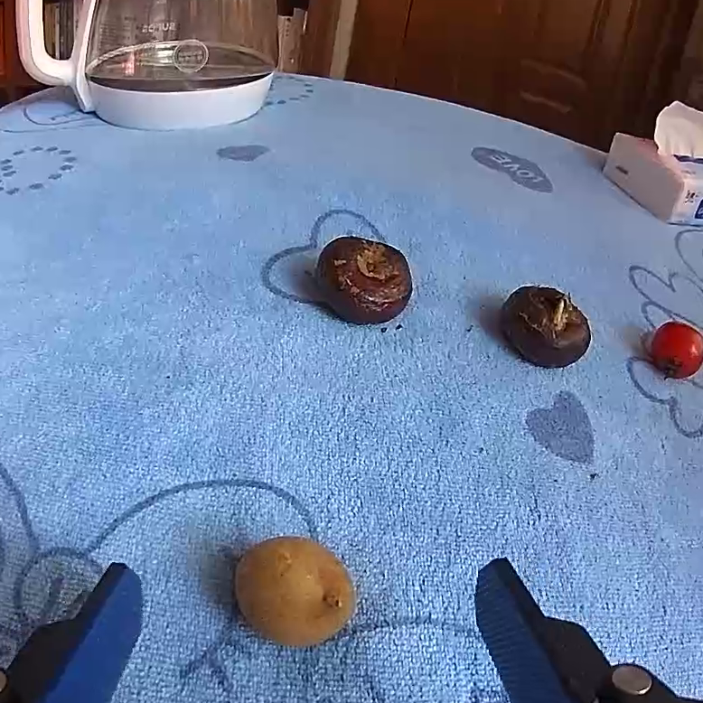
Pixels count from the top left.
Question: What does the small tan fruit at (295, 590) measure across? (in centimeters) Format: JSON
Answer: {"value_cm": 2.9}

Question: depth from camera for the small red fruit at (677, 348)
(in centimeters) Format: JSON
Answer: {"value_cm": 22.2}

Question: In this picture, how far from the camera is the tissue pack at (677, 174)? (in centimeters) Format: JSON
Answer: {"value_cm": 35.5}

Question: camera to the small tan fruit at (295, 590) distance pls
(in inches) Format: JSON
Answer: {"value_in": 4.7}

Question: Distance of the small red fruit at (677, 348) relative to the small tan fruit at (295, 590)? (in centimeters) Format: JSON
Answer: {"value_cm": 21.9}

